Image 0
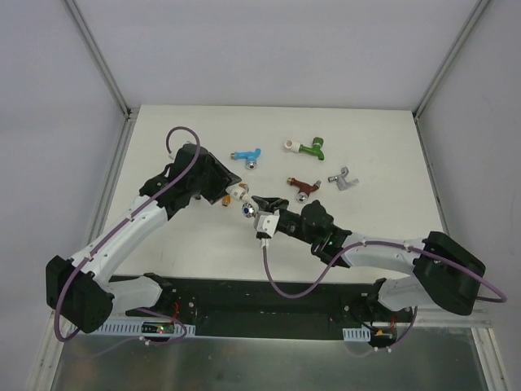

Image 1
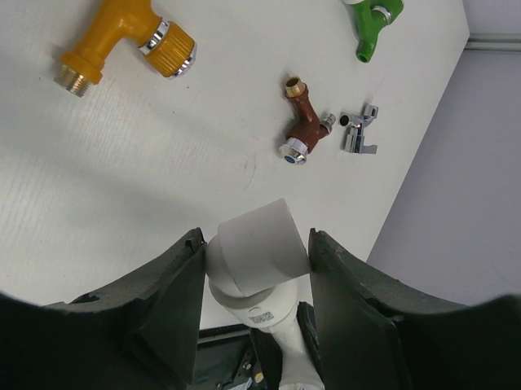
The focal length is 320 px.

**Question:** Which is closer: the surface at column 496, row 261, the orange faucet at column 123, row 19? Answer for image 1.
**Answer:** the orange faucet at column 123, row 19

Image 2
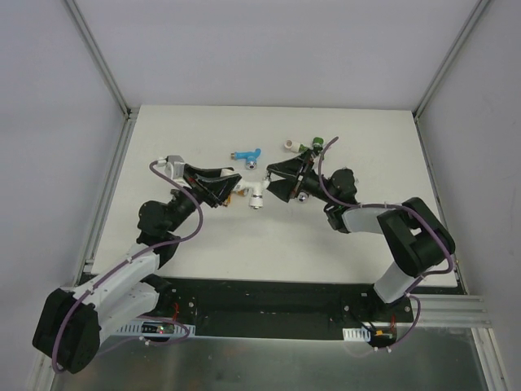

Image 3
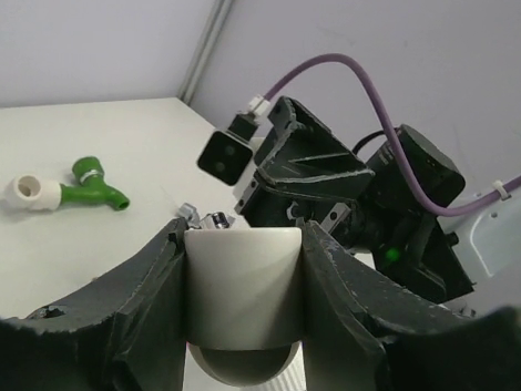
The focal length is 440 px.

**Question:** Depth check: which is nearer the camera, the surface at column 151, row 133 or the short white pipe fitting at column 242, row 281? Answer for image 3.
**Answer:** the short white pipe fitting at column 242, row 281

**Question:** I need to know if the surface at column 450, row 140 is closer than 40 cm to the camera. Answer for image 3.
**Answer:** no

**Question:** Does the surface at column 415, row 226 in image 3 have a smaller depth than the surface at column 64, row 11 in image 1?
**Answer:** no

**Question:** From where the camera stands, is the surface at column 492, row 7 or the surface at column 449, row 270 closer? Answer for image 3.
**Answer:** the surface at column 449, row 270

